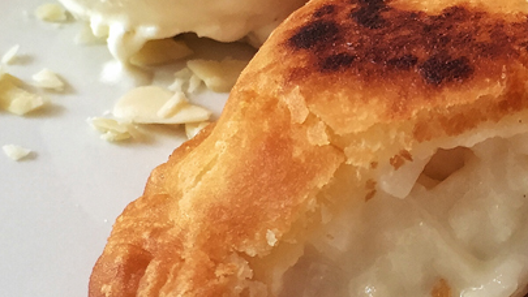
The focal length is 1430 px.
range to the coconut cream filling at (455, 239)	0.189m.
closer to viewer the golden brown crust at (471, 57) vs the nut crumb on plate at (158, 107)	The golden brown crust.
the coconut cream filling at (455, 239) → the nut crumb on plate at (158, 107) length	0.061m.
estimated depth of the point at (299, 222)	0.182m.
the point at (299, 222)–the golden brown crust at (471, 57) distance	0.030m.
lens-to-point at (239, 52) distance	0.246m.
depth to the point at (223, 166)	0.185m.
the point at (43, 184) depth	0.211m.
